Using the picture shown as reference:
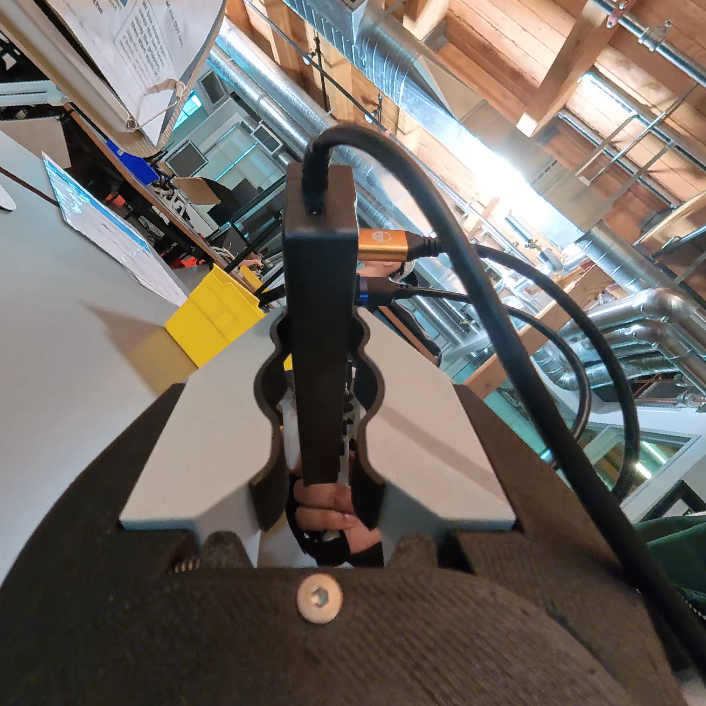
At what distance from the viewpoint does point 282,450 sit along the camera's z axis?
78 millimetres

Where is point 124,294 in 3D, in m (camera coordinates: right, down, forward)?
(-0.272, -0.069, 0.423)

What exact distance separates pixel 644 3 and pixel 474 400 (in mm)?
3298

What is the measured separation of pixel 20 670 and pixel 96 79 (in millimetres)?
388

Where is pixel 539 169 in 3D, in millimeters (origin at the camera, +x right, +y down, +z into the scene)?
(1258, -1259, 2629)

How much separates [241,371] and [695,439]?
381.6 cm

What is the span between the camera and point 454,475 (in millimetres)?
74

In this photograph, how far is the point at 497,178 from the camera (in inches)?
110.32

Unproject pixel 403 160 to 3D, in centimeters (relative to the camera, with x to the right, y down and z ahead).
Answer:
(1.0, -4.1, 7.9)

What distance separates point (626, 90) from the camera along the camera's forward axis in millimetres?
2619

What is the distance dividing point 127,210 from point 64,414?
360.9 centimetres

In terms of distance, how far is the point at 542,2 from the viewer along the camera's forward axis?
100.93 inches

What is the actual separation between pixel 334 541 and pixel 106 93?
0.405 m

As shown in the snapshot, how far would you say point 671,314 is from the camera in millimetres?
2346

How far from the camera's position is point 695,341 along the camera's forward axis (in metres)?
2.350

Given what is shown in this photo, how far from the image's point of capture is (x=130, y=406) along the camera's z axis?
0.264m

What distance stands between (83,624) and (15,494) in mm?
142

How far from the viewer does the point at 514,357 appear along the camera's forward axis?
0.071 metres
